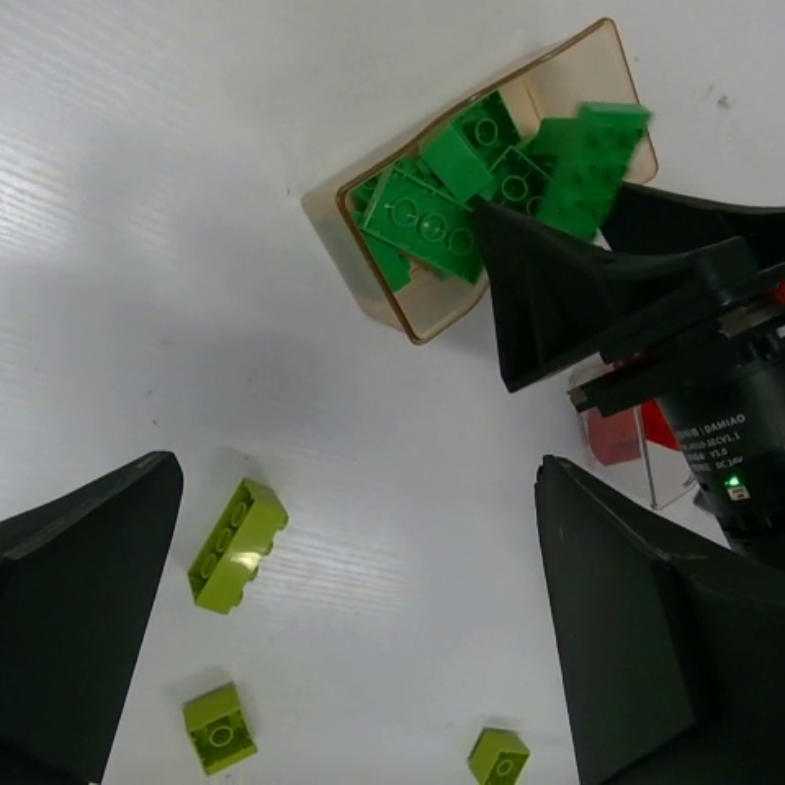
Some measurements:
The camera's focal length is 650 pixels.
Q: Which side of the fingers is the yellow-green lego seen at (215, 720) on, and how far over? No need to be exact.
A: Left 8 cm.
Q: Relative to where the hand is now, is the edge-on green brick seen at (497, 759) left or right?
A: Right.
Q: what's the forward distance to the edge-on green brick seen at (497, 759) from the fingertips along the approach axis
No need to be exact.
A: 1 cm.
